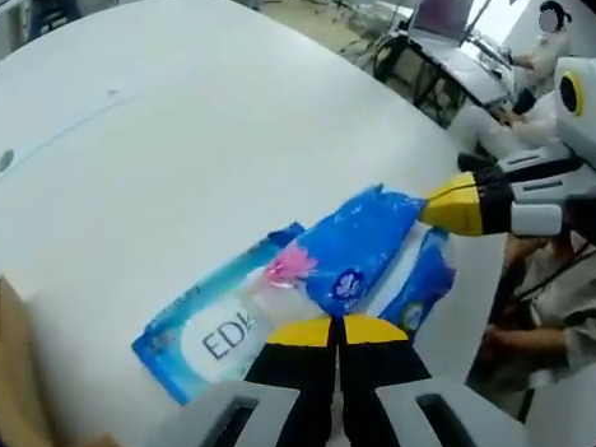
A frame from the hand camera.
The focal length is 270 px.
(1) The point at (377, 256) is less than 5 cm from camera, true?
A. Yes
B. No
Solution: B
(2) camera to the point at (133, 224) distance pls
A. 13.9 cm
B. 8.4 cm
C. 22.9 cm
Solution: C
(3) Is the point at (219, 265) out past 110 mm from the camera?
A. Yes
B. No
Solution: A
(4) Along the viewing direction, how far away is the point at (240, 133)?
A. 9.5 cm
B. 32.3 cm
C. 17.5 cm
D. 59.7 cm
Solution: B
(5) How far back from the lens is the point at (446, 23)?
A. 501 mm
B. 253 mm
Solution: A
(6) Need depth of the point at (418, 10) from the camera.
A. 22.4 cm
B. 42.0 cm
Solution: B
